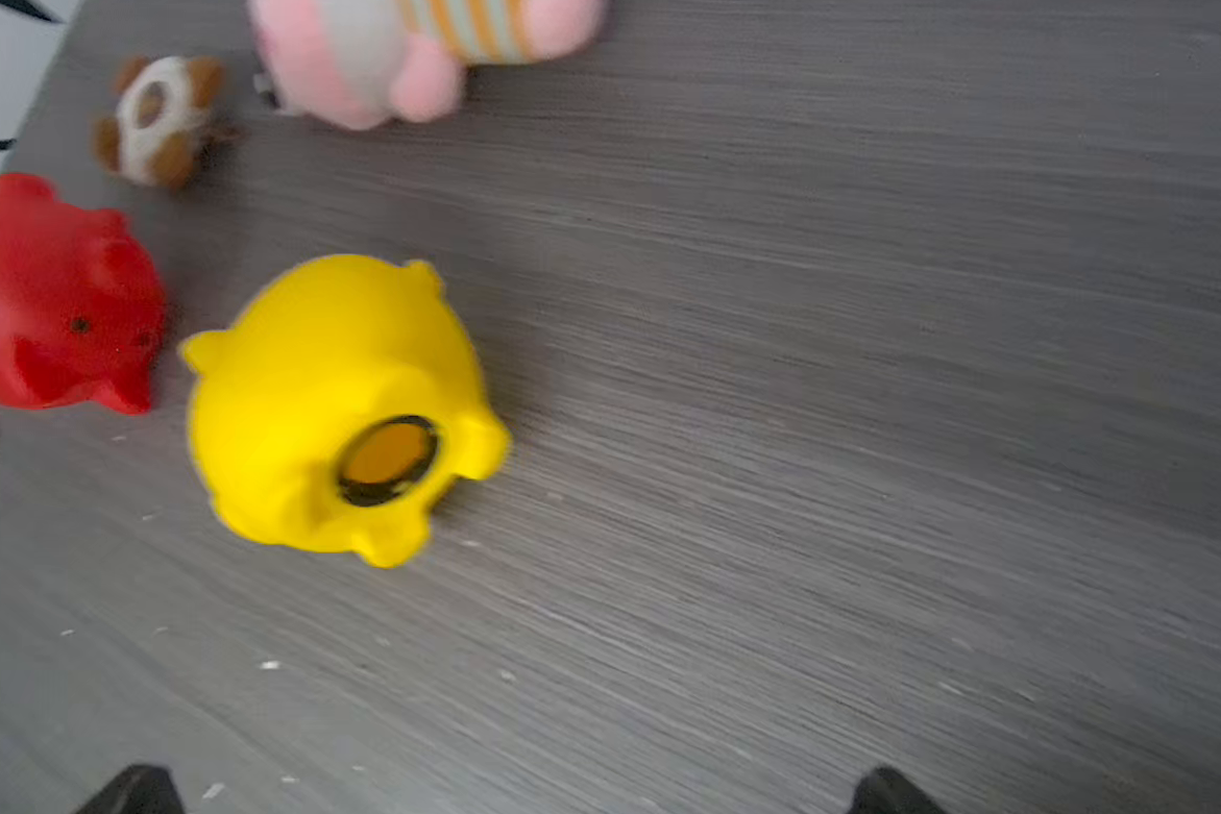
Q: Please work out how wide the yellow piggy bank is.
A: 10.5 cm
Q: Tell which is farther away: the yellow piggy bank or the red pig.
A: The red pig
